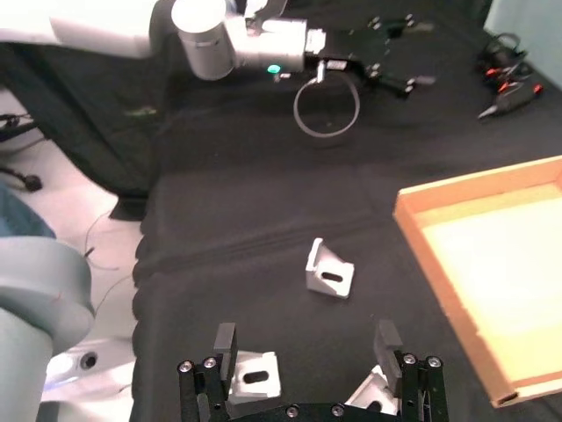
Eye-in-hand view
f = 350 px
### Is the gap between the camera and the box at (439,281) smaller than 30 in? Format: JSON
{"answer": true}

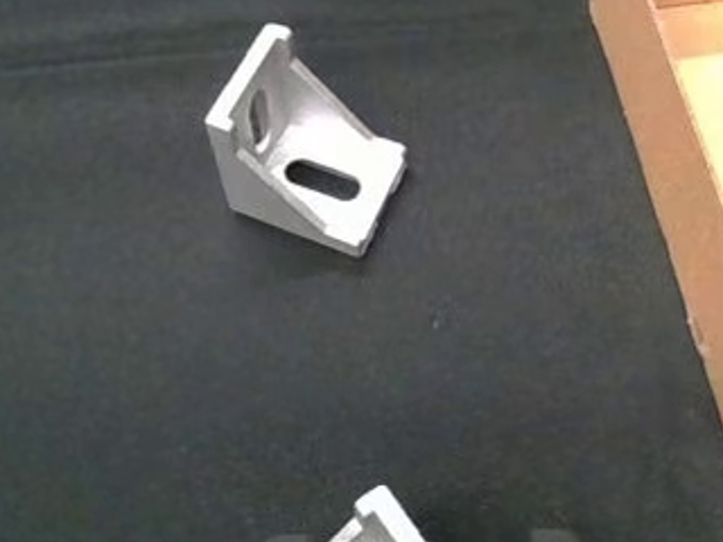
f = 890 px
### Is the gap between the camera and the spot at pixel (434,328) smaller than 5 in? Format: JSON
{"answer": false}

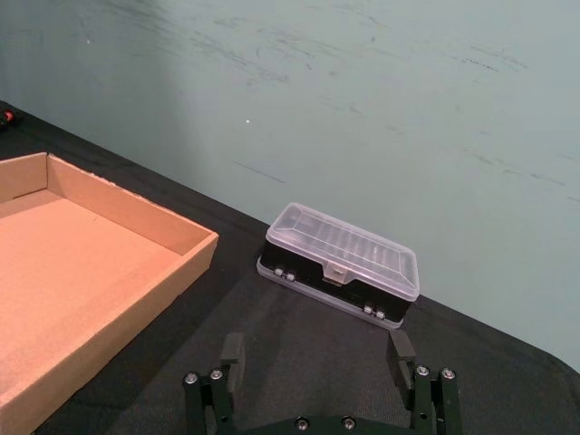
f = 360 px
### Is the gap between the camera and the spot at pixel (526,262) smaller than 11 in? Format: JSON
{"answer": false}

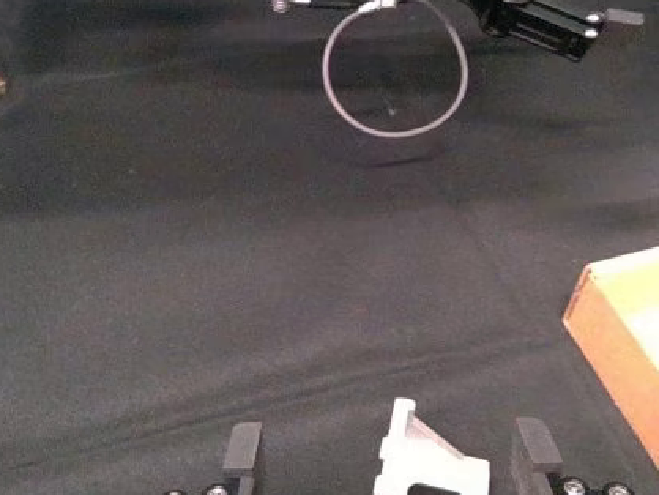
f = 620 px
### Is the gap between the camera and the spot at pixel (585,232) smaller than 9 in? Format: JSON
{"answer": false}

